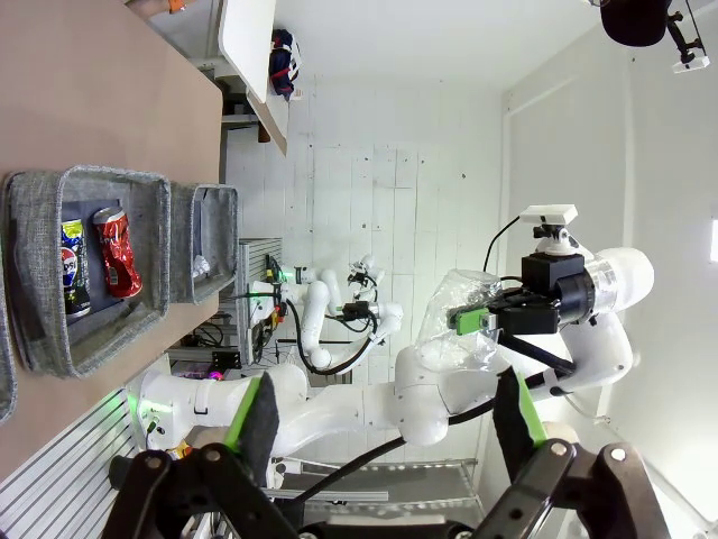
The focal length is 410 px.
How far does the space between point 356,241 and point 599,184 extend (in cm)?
207.5

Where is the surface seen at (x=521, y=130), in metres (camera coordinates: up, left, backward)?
(1.203, -1.315, -3.055)

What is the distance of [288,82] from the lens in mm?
2284

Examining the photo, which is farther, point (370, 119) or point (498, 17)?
point (370, 119)

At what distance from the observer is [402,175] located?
3451mm

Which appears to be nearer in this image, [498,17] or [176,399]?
[176,399]

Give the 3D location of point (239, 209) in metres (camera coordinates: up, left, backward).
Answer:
(0.594, 1.093, -3.481)

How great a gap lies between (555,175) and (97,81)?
276.6 centimetres

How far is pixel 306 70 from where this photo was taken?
3.116 metres

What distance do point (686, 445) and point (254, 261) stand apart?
2301 mm

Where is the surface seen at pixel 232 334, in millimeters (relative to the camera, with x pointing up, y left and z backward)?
(-302, 678, -2045)

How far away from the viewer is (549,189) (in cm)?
267.6

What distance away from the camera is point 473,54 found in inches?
103.22

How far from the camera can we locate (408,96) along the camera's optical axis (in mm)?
3326

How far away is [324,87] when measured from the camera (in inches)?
129.40

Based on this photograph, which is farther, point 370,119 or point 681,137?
point 370,119

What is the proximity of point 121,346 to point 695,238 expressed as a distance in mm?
1942

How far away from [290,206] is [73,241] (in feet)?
10.302

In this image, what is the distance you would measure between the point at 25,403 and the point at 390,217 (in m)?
3.308

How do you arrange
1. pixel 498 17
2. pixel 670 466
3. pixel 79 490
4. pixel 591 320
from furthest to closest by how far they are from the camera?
pixel 498 17
pixel 670 466
pixel 79 490
pixel 591 320

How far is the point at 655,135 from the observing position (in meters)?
1.510

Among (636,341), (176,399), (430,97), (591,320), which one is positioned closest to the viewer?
(591,320)

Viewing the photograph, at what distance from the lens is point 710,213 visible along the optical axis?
1.206 m
